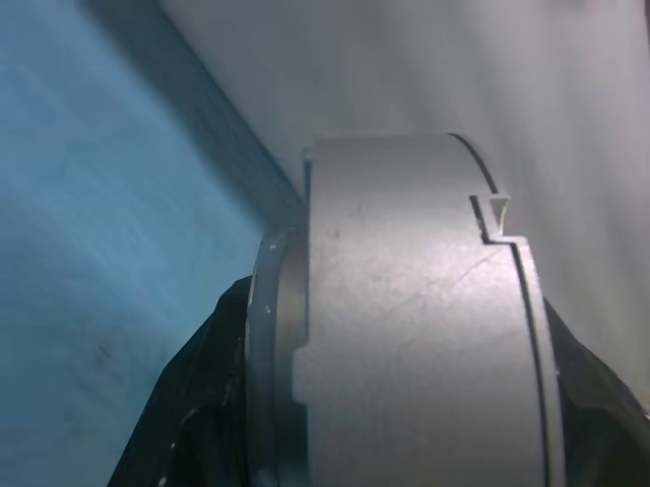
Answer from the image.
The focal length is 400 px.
Seen from the camera, the motor housing @ (405, 334) lies at a depth of 60 mm.
Along the camera's viewing axis, the spot at pixel (409, 197) is 68 mm out.
Between the motor housing @ (405, 334) and the spot at pixel (226, 356), the distance is 29 mm.
The spot at pixel (515, 460) and the spot at pixel (621, 403) sit about 19 mm from each other.
The distance from the camera to the spot at pixel (554, 432) is 58 mm.
Measured from the camera, the spot at pixel (297, 419) is 65 mm away.
The distance separating the spot at pixel (297, 419) and the spot at pixel (392, 197) is roughly 40 mm.
The spot at pixel (226, 356) has a depth from the camera of 65 mm.
